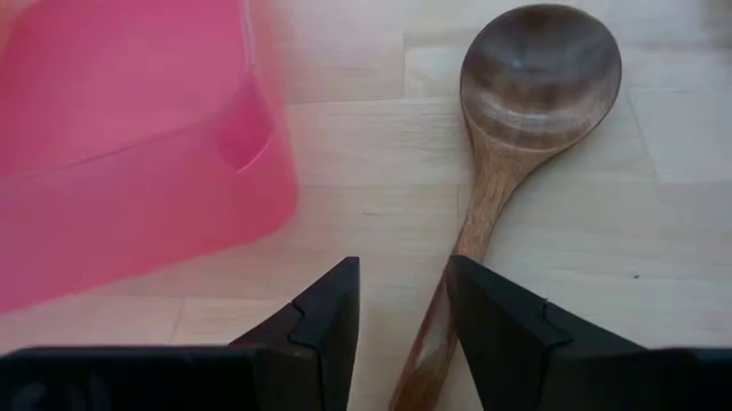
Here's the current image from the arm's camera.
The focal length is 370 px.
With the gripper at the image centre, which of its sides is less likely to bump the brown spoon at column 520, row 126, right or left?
left

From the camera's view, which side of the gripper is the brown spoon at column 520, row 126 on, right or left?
right

